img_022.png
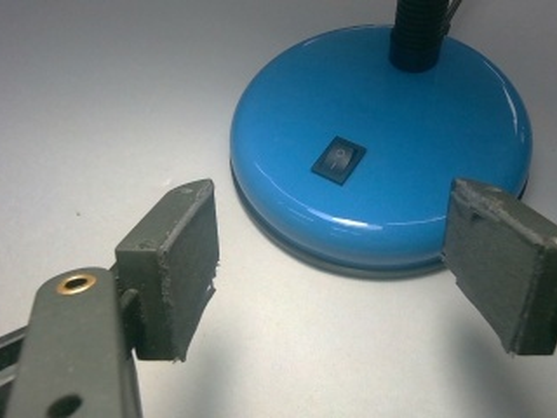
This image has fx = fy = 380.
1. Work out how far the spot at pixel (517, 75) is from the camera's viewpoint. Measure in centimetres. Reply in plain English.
Its depth is about 20 cm.
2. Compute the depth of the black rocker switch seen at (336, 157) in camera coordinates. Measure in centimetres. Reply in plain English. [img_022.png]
16 cm from the camera.
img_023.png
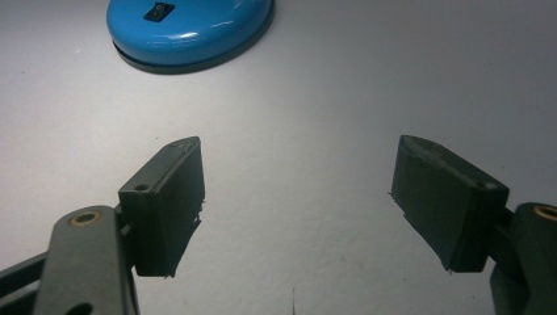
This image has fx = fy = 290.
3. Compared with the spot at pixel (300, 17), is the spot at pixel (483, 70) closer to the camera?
yep
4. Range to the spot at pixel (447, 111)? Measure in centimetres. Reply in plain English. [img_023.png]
The depth is 18 cm.
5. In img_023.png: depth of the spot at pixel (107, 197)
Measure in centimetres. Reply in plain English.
17 cm or so.
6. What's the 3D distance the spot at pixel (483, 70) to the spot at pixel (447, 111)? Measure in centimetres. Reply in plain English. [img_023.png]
5 cm or so.
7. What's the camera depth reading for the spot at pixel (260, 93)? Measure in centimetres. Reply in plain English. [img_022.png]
It's 19 cm away.
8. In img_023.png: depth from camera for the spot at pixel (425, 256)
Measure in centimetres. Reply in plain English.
That's 13 cm.
